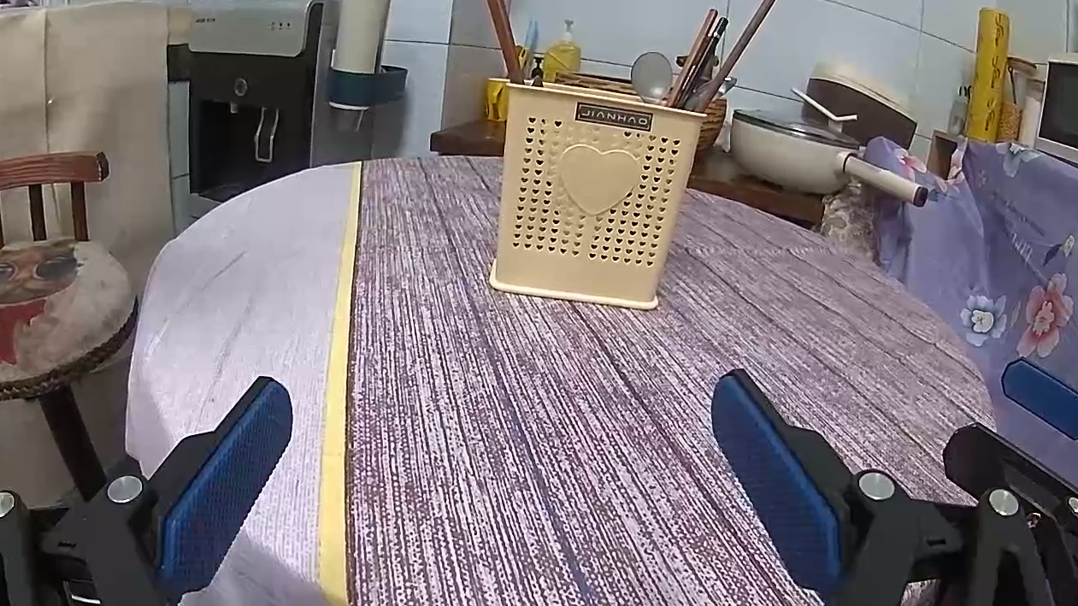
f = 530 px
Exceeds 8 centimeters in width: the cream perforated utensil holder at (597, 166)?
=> Yes.
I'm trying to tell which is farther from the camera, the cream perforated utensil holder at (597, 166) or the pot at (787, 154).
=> The pot.
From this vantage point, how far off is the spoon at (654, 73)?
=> 39.4 centimeters.
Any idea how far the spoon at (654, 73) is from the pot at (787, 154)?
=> 61.9 centimeters.
